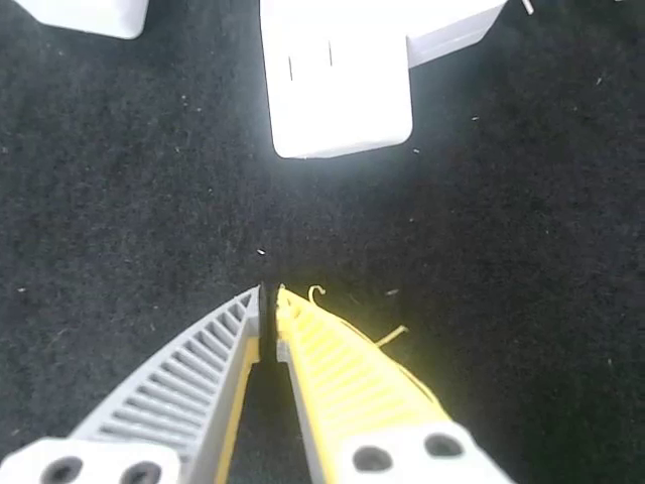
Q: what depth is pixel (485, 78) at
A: Approximately 0.138 m.
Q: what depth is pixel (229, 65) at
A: Approximately 0.138 m.
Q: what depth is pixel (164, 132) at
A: Approximately 0.137 m.
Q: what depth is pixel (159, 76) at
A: Approximately 0.137 m.
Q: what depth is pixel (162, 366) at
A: Approximately 0.095 m.
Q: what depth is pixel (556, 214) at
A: Approximately 0.136 m.
